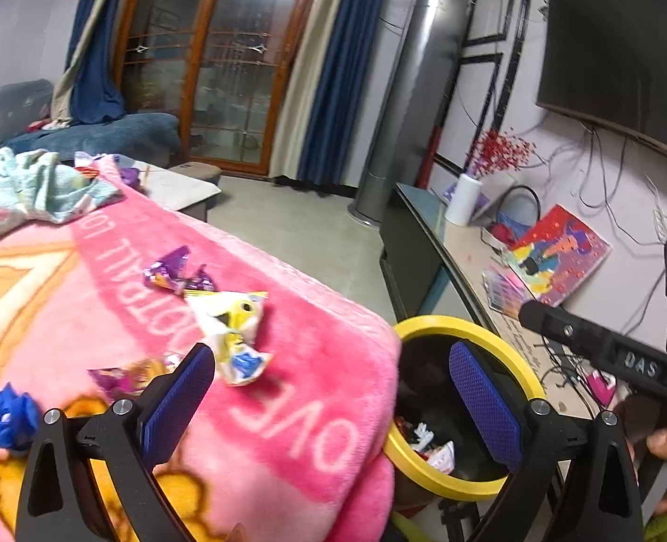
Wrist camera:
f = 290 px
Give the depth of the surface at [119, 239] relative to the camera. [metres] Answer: 0.301 m
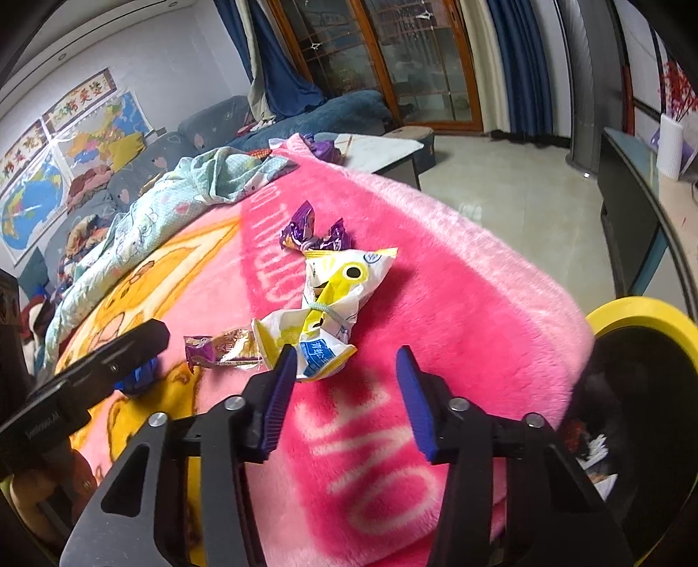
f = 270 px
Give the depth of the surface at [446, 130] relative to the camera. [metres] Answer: 1.847 m
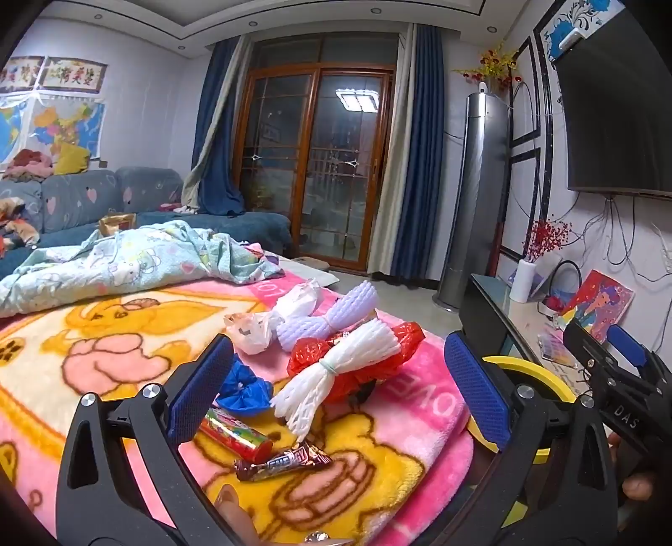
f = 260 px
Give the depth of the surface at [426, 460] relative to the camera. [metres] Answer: 0.190 m
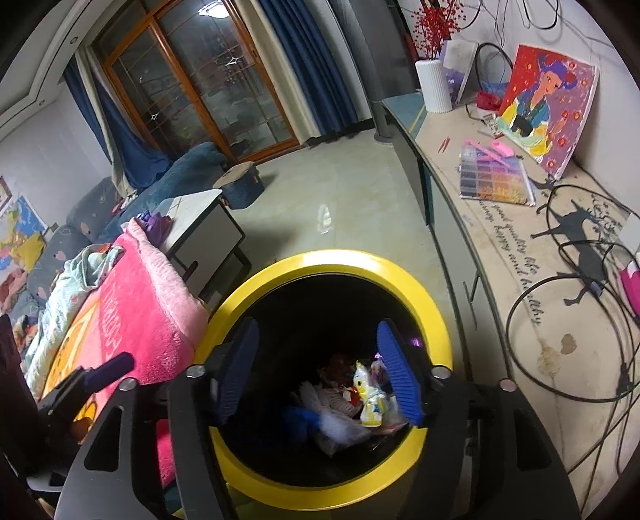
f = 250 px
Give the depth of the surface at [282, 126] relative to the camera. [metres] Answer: 2.124 m
